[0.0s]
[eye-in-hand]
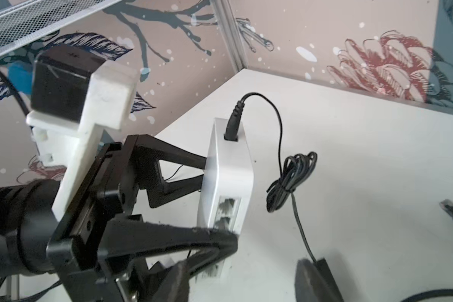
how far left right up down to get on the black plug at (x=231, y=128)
0.5 cm to the left / 0.6 cm up
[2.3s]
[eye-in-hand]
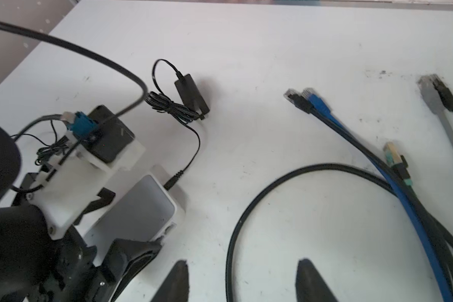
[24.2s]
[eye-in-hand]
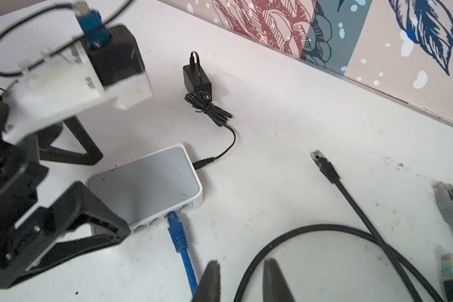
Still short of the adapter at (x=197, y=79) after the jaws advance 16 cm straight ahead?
yes
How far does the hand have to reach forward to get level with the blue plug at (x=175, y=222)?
approx. 11.9 cm
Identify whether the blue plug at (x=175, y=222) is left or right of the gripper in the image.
left
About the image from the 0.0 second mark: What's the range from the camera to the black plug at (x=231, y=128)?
approx. 17.5 cm
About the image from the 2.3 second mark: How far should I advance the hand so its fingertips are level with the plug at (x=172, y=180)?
approx. 19.0 cm
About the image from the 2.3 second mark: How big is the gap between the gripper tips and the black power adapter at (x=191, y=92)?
approx. 26.7 cm
